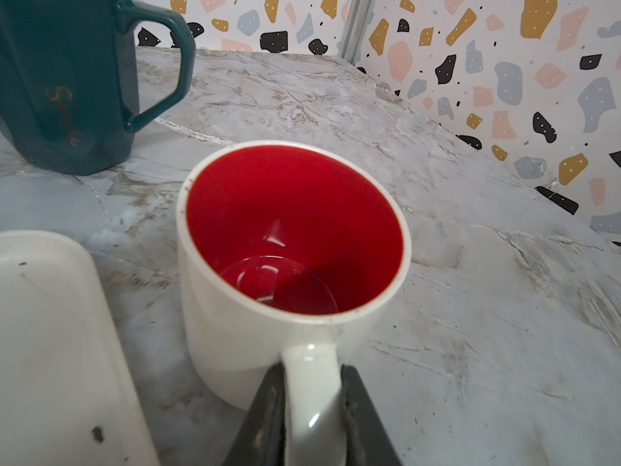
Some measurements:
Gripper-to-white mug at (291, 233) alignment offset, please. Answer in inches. 0.4 inches left and 0.4 inches up
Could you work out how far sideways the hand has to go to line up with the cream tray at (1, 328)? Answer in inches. 5.2 inches left
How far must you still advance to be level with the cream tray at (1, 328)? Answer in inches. 1.3 inches
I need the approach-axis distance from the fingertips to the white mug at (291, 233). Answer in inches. 3.0 inches
